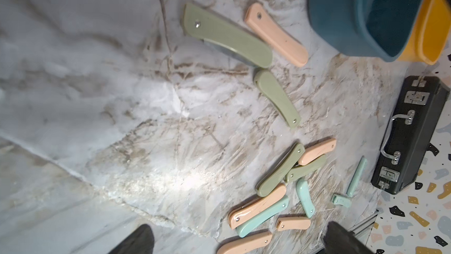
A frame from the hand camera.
> Measure how far the peach knife at x=258, y=19 and the black case at x=424, y=93 are from each other. Answer in a sentence.
It comes to 48.7 cm.
> What's the minimum gripper opening that fits around the peach knife at x=258, y=19? Tell me briefly.
Roughly 2.3 cm.
> What distance separates the peach knife at x=258, y=19 from the camera? Tell me briefly.
Looks like 17.3 cm.
